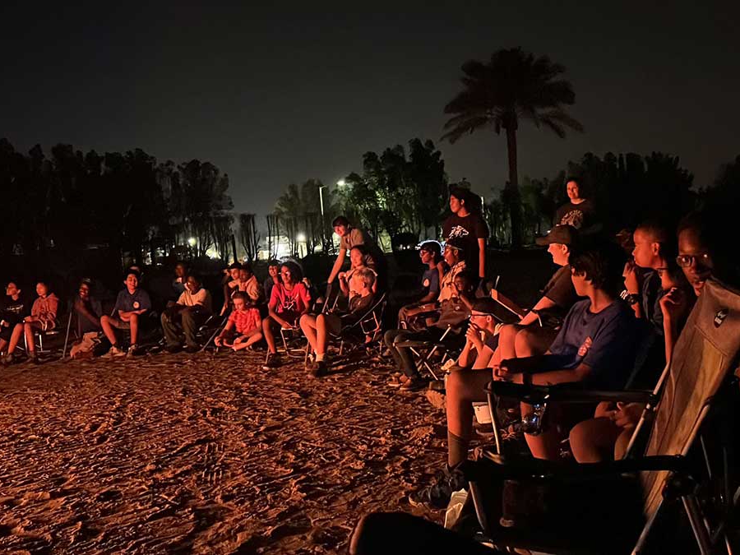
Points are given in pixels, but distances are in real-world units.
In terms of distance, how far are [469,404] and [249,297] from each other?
5.78m

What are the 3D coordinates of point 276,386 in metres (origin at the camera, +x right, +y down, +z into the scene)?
(-0.88, 1.03, 6.84)

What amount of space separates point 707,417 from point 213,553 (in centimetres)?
215

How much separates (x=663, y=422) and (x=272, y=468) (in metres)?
2.49

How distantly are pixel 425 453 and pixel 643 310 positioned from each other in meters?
1.56

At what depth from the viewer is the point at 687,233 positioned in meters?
2.90

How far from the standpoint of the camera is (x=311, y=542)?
3.23m

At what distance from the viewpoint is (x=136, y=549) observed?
3.28m

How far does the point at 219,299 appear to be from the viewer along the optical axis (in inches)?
397

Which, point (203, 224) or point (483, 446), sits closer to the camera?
point (483, 446)

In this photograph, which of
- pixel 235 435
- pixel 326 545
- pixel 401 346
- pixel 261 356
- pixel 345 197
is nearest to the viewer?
pixel 326 545

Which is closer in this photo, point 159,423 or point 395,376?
point 159,423

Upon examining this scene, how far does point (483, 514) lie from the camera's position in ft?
6.64

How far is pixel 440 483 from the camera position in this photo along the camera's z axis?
3.50m

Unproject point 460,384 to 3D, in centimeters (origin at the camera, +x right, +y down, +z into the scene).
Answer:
(45, 53, 361)

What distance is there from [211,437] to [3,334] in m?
5.85

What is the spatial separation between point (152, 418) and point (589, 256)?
3.90m

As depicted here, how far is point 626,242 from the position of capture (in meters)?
5.12

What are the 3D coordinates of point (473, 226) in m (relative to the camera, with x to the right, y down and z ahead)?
(0.98, -0.48, 6.83)

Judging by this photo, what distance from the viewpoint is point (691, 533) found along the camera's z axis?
9.87ft

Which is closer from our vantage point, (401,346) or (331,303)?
(401,346)

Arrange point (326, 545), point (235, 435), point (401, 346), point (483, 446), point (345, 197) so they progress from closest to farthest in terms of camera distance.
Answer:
point (326, 545)
point (483, 446)
point (235, 435)
point (401, 346)
point (345, 197)

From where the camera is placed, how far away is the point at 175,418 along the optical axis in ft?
19.0
